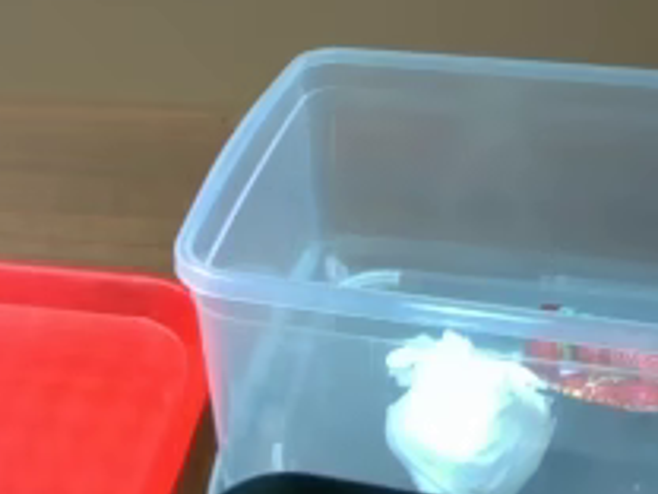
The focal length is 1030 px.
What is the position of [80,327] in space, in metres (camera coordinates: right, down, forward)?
(-0.103, 0.033, 0.431)

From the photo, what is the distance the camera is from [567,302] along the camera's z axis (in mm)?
445

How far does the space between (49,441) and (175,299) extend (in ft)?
0.267

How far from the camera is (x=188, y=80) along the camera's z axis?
2.059 ft

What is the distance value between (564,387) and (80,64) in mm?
442

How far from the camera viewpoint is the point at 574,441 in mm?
285

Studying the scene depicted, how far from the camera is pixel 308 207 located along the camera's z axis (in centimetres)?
42.9

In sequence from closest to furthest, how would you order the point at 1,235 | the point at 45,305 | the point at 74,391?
1. the point at 74,391
2. the point at 45,305
3. the point at 1,235

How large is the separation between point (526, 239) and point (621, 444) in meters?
0.181

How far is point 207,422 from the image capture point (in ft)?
1.232

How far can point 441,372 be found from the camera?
281 mm

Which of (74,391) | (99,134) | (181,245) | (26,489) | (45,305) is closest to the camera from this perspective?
(181,245)

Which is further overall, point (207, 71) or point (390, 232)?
point (207, 71)

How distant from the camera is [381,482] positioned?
0.318m

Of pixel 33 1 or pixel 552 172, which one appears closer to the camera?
pixel 552 172

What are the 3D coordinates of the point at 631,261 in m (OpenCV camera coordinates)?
(0.131, 0.005, 0.448)

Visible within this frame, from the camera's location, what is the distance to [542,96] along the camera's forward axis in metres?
0.409

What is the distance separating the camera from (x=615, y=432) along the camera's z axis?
28.0cm

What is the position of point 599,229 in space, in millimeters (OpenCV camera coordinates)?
(116, -8, 442)

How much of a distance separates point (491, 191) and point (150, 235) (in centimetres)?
16.8

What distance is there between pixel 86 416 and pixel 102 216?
15.2cm

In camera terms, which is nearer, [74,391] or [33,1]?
[74,391]

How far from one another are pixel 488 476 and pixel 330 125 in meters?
0.175
